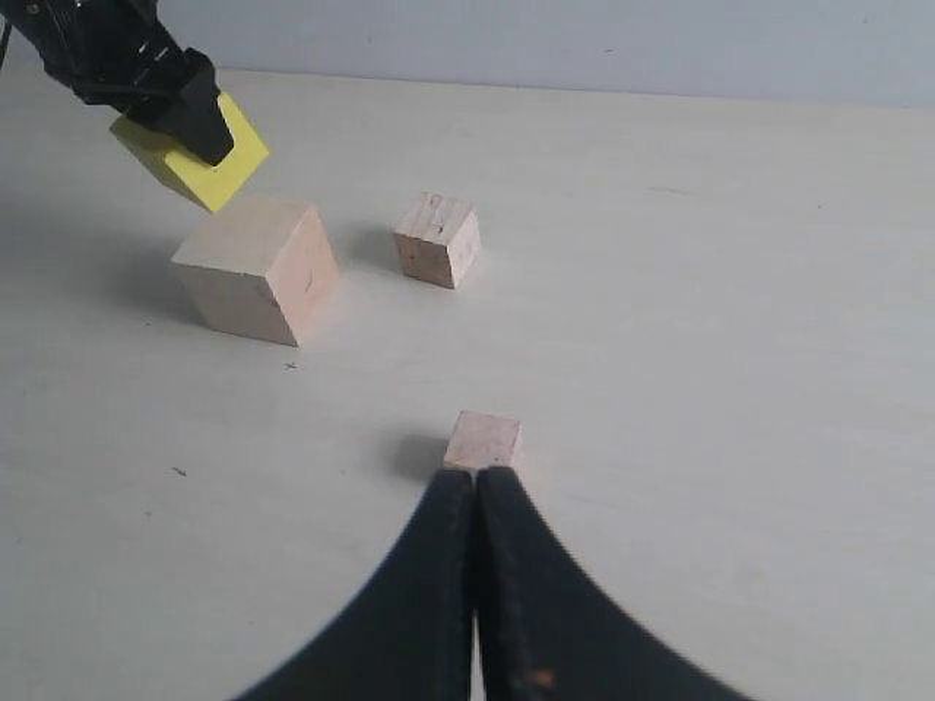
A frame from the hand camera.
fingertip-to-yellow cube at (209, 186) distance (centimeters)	39.0
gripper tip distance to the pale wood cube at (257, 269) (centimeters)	41.1
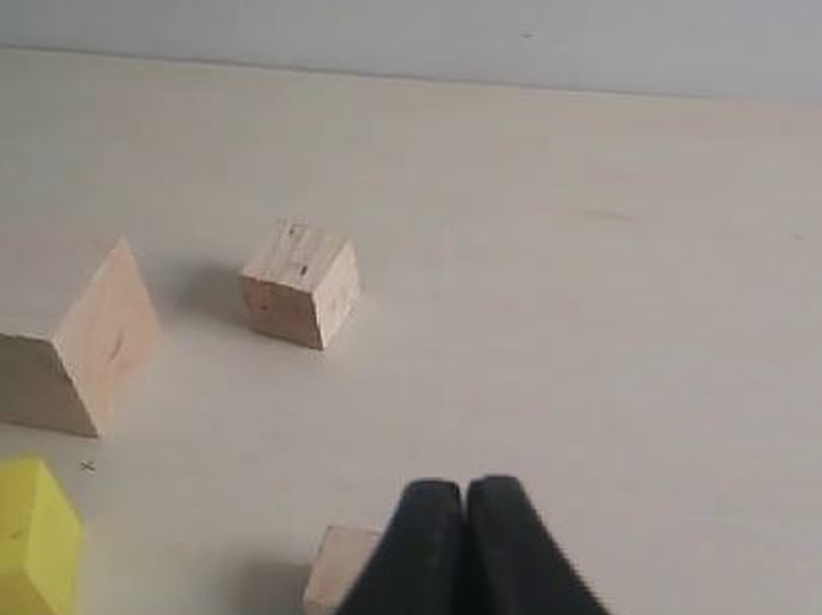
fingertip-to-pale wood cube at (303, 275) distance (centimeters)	44.5
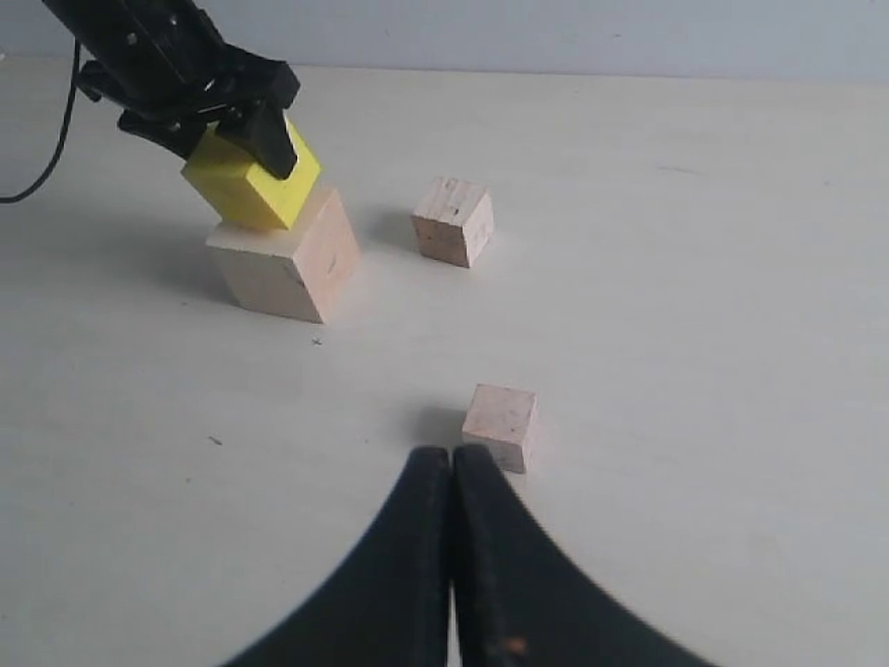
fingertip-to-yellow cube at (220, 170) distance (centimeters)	39.3
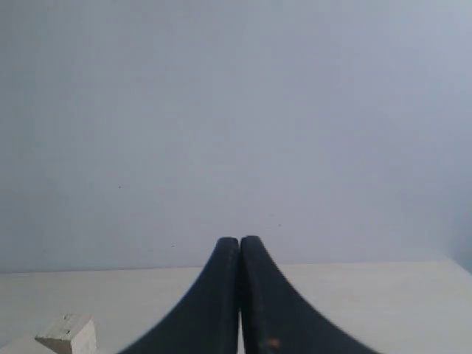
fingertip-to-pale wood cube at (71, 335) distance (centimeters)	41.1
